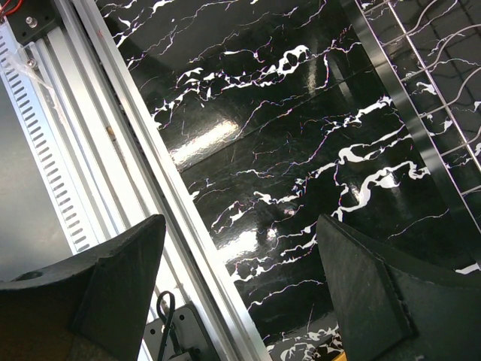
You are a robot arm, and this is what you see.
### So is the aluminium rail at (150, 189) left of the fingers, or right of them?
Left, as far as I can tell.

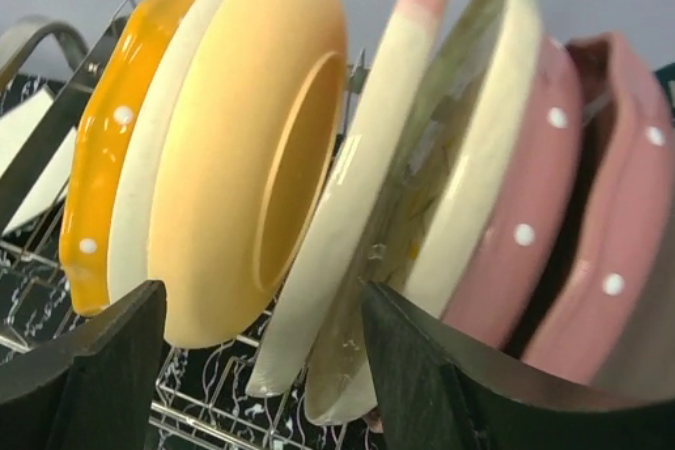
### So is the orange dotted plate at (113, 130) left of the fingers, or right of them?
Left, as far as I can tell.

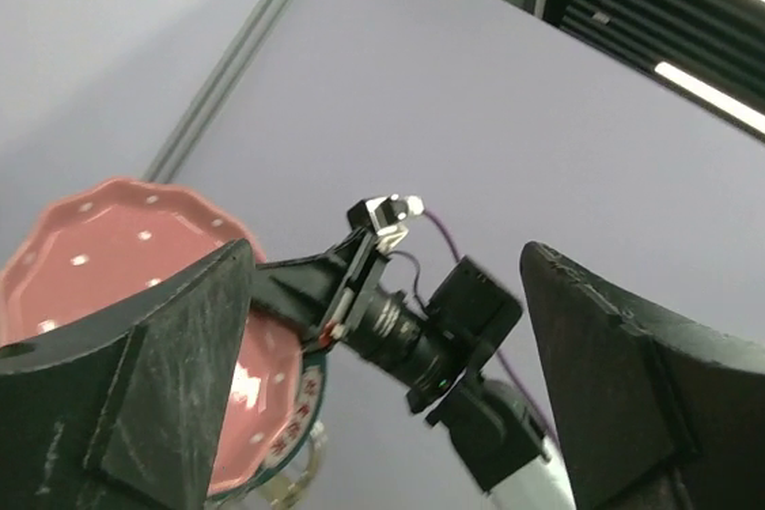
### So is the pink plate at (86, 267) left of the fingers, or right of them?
Left, as far as I can tell.

